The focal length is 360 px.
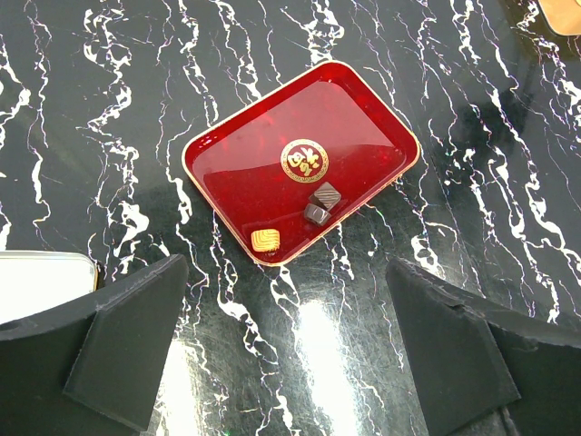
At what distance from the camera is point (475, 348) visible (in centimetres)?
8.4

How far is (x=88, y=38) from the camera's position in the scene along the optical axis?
1.387 ft

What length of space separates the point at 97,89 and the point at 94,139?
65mm

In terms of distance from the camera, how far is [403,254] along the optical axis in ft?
1.290

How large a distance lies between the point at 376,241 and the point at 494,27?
0.385m

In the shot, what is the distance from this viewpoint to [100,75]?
410mm

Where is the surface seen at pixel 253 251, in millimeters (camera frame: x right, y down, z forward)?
(-39, 30, 360)

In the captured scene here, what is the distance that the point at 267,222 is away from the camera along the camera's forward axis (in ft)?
1.250

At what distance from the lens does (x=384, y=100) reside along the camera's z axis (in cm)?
45.0

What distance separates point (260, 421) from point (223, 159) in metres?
0.268

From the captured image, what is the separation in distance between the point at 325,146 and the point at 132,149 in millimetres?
218

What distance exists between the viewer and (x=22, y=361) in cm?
5.7

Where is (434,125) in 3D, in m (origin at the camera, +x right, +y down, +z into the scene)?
(0.182, -0.122, 0.448)

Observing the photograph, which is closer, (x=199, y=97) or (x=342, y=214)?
(x=342, y=214)

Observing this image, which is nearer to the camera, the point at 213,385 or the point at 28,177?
the point at 213,385

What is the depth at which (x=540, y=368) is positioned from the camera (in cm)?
6.3

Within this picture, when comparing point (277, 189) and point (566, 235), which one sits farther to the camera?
point (566, 235)
